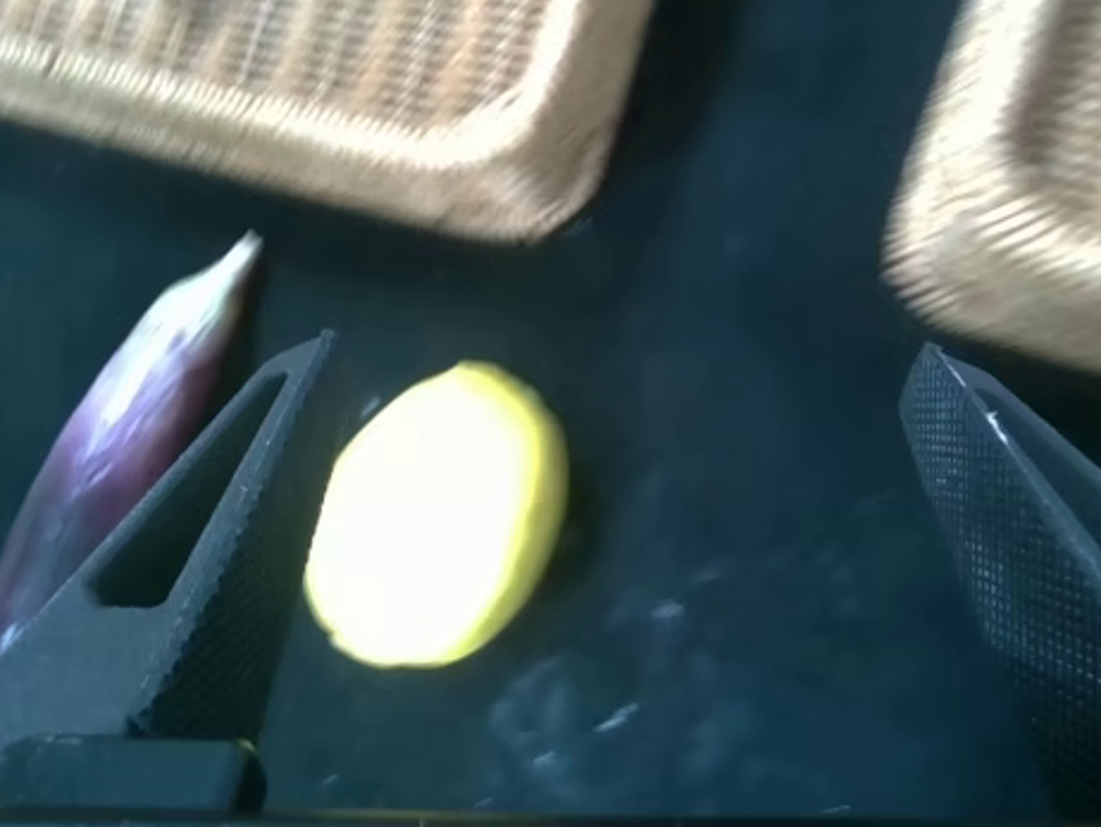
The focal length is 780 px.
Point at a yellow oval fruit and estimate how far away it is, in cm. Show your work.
Pixel: (446, 482)
Edge pixels: (396, 663), (485, 364)
Size in pixels = sqrt((485 - 396)^2 + (663 - 364)^2) = 312 px
Actual size ≈ 8.2 cm
Distance from the camera = focal length * actual size / size in pixels = 780 * 8.2 / 312 = 20.5 cm
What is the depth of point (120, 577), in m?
0.081
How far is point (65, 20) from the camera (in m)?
0.281
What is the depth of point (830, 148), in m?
0.233
